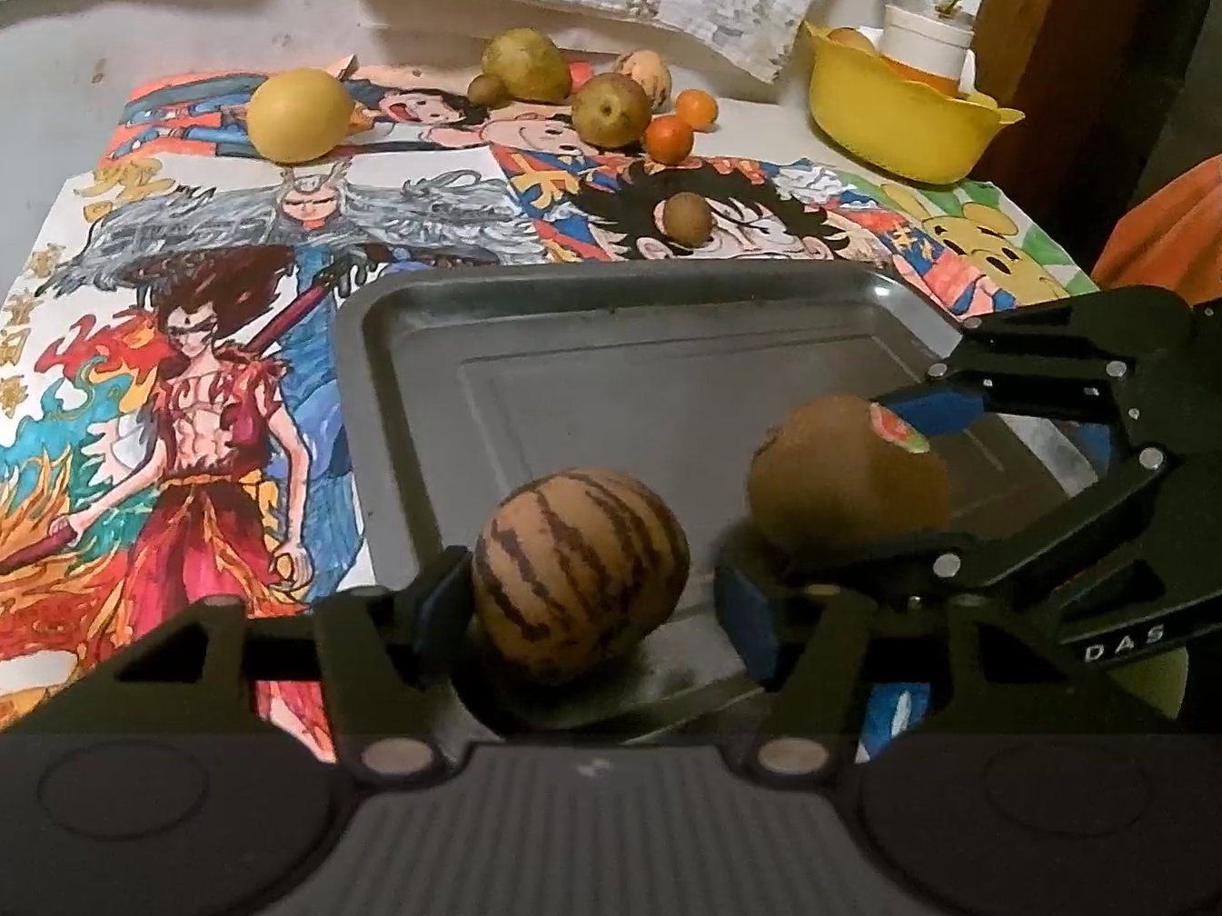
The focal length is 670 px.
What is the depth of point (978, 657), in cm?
7.5
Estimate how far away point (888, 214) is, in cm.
42.2
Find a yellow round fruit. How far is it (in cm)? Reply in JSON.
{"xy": [298, 114], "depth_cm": 31.4}
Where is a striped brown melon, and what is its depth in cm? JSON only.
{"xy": [581, 561], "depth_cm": 13.8}
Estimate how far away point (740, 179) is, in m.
0.44
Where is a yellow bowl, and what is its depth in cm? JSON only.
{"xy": [918, 134], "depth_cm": 49.0}
